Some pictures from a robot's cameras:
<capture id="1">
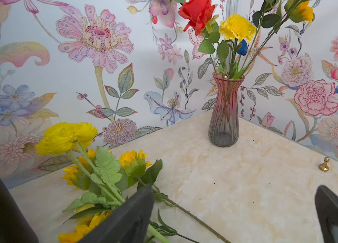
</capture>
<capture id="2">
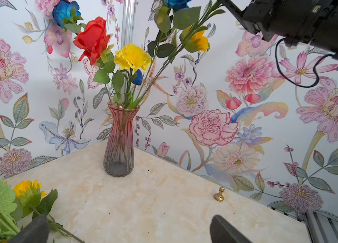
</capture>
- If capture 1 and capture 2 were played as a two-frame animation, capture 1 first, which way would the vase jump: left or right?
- Left.
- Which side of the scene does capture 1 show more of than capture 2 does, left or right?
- Left.
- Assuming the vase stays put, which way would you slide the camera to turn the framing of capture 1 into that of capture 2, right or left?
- Right.
